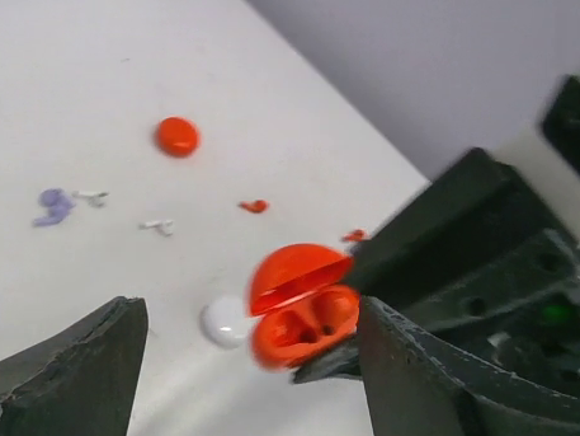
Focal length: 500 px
> ok so point (448, 397) and point (28, 197), which one is further away from the camera in this shot
Tell me briefly.
point (28, 197)
> what depth is point (297, 52) at
Use centimeters. Tell me briefly.
Close to 78.7 centimeters.
> So how far away from us is point (1, 193) in this picture? Use centimeters. Tell me briefly.
43.0 centimeters or so.
> Give me the depth of point (215, 220). Use centimeters. Tell me briefly.
Looks like 52.9 centimeters.
> what is distance between point (202, 61) and point (215, 220)
Use centimeters. Answer in a sentence.
It's about 25.4 centimeters.
